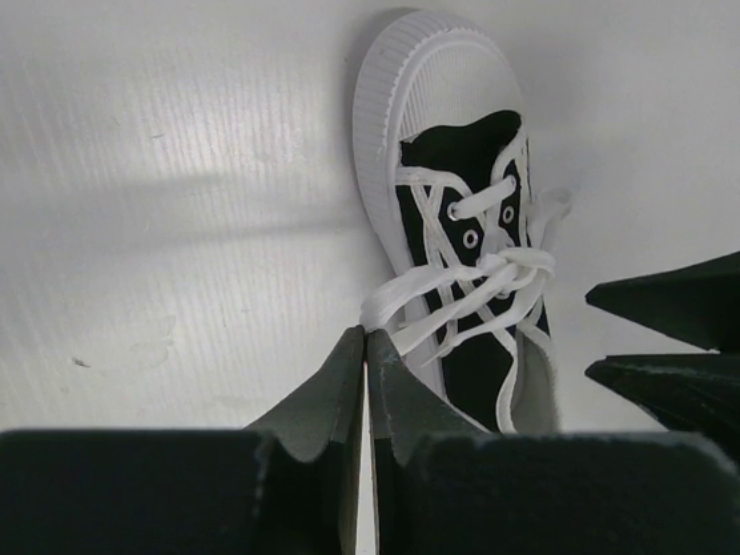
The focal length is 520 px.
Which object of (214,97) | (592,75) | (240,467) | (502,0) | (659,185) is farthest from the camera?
(659,185)

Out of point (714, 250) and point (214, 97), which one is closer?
point (214, 97)

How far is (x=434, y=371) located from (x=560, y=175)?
0.17 meters

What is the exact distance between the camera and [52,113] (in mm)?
192

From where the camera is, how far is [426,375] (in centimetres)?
27.3

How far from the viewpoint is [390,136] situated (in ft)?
0.76

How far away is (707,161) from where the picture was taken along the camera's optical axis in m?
0.43

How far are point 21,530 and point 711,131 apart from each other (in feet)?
1.66

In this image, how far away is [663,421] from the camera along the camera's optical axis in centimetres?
24.2

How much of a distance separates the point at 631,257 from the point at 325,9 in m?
0.31

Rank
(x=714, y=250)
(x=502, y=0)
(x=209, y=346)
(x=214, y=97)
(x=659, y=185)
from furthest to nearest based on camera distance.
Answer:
(x=714, y=250), (x=659, y=185), (x=502, y=0), (x=209, y=346), (x=214, y=97)

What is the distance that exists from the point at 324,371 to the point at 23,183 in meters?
0.16

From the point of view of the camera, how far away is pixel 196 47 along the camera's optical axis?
0.21 meters

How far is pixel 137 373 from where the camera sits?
0.24m

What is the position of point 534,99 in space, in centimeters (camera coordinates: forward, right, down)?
(31.0, 9.8, -10.6)

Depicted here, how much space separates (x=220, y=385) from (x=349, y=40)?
178mm

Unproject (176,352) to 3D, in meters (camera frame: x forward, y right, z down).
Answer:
(0.245, -0.091, 0.035)

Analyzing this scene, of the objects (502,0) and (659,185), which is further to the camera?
(659,185)

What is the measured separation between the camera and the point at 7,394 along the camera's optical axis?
0.699 feet

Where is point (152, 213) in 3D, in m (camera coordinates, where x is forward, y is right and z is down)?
(0.221, -0.092, -0.027)

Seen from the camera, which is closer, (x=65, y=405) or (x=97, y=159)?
(x=97, y=159)

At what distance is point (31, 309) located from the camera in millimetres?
208

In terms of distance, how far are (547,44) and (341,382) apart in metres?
0.28
